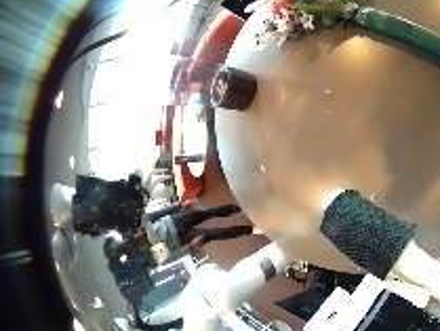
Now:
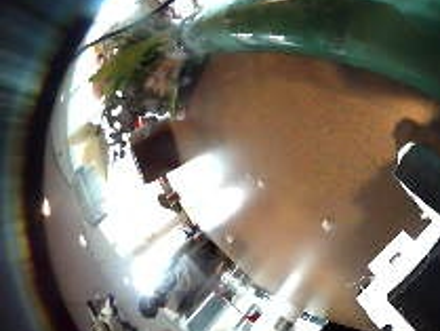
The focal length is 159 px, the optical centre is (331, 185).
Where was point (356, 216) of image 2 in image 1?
[373, 128]
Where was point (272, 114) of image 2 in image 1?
[353, 88]
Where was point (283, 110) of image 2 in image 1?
[358, 88]
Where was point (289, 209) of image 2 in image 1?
[342, 127]
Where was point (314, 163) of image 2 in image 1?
[363, 106]
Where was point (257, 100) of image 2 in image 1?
[349, 82]
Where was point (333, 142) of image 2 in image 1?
[372, 100]
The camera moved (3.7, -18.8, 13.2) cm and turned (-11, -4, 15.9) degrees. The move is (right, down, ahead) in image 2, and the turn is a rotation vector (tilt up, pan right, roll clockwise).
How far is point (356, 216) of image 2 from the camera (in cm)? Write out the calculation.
Match in image 1: (373, 128)
Lens distortion: small
Corrected for the turn = (373, 128) rotated by (11, 4, -15.9) degrees = (366, 77)
Parallax in y = 77 - 216 = -139 px
Pixels from centre = 77 - 185 = -108 px
Depth = (focal length * move down - pixels from centre * move ahead) / parallax = (159 * (-18.8) - (-108) * 13.2) / (-139) = (-2989.2 - (-1425.6)) / (-139) = -1563.6 / (-139) = 11.2 cm
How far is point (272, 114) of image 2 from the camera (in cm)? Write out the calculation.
Match in image 1: (353, 88)
Lens distortion: too large to triangulate
Estimated depth ≈ 9.3 cm
